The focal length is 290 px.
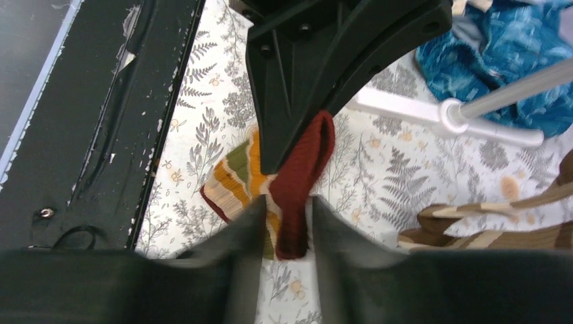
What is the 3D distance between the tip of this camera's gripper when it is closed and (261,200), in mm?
19

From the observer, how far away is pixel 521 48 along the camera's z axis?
51.3 centimetres

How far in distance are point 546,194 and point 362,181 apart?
0.192 metres

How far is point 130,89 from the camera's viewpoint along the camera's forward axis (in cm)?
33.2

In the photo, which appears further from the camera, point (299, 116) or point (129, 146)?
point (129, 146)

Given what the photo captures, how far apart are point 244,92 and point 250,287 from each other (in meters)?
0.319

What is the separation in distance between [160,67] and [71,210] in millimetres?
184

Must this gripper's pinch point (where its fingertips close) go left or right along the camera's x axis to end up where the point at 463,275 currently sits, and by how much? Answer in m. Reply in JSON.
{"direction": "right", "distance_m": 0.020}

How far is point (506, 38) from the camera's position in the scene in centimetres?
51.7

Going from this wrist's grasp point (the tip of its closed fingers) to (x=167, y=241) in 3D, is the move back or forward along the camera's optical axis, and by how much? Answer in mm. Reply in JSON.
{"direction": "forward", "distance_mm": 155}

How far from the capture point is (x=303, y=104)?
15.3 centimetres

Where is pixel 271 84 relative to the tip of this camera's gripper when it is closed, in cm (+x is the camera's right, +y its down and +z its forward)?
(-0.9, -6.6, 2.3)

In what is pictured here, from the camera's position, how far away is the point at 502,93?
362 mm

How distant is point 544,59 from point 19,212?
757 mm

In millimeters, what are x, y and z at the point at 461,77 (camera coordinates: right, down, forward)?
(281, -144, 474)

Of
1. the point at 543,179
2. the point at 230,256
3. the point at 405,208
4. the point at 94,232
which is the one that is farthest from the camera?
the point at 543,179

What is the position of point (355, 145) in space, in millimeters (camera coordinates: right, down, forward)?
(92, -27, 404)

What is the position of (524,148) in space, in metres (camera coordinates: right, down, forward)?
(0.409, -0.030, 0.504)

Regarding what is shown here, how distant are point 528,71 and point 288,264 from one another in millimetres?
501

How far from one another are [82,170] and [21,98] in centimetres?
9.6

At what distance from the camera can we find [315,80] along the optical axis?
5.67 inches

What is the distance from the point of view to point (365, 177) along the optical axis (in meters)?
0.395

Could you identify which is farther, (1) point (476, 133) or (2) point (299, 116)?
(1) point (476, 133)

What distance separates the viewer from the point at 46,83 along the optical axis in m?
0.305

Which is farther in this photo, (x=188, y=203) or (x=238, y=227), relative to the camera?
(x=188, y=203)

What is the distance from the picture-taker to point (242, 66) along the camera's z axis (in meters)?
0.384

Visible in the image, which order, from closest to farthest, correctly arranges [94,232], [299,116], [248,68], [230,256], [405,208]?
[230,256]
[299,116]
[248,68]
[94,232]
[405,208]
